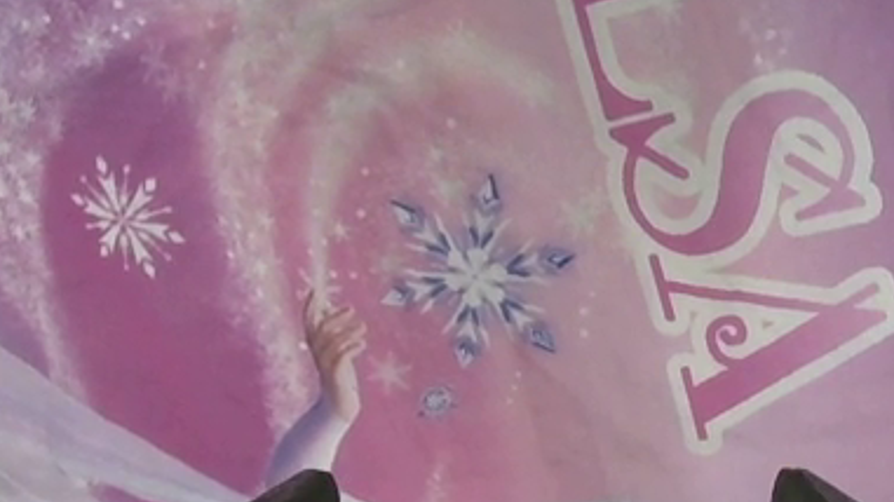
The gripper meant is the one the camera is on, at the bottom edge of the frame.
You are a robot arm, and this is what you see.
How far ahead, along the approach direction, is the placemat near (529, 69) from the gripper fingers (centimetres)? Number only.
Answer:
16.5
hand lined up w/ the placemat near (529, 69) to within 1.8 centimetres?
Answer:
No.
